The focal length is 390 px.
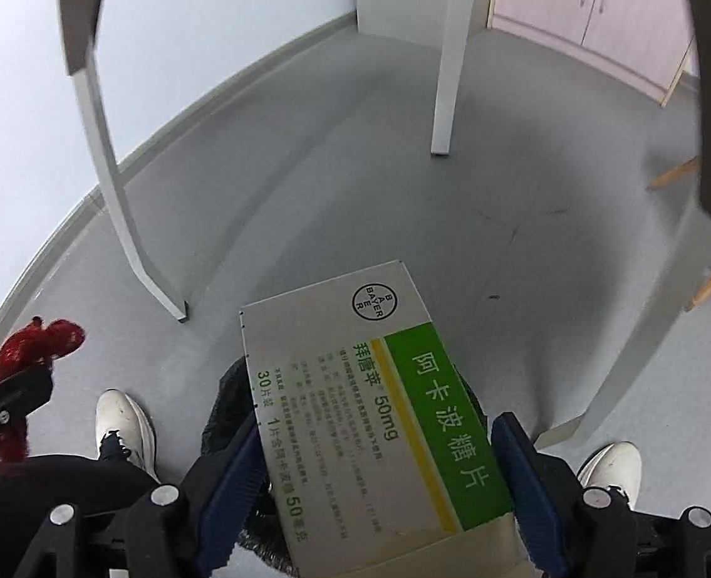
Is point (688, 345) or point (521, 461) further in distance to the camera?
point (688, 345)

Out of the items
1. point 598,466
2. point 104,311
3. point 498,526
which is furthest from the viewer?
point 104,311

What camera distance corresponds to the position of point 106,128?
35.7 cm

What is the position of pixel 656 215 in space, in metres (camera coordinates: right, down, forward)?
(0.741, -0.206, 0.738)

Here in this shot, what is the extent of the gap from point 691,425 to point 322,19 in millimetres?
1612

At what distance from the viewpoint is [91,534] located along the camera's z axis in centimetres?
5.8

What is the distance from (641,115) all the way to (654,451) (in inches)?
44.08

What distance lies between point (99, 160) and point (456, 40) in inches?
22.80

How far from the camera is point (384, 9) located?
1.12m

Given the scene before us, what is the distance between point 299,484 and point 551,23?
1668 millimetres

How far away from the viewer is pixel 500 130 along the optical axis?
0.90 m

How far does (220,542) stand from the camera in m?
0.07

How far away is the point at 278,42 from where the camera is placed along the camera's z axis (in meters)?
1.09

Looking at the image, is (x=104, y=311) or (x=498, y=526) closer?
(x=498, y=526)

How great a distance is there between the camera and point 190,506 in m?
0.07

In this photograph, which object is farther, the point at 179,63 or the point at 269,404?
the point at 179,63

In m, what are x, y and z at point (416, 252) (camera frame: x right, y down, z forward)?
(0.113, -0.068, 0.716)

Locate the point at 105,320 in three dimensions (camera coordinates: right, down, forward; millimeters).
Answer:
(-542, 54, 707)

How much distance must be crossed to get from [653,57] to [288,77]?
1.31m

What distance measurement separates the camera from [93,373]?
2.124 feet

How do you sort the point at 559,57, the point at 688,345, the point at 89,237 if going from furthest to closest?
the point at 559,57
the point at 89,237
the point at 688,345

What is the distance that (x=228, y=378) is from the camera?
35.6 centimetres
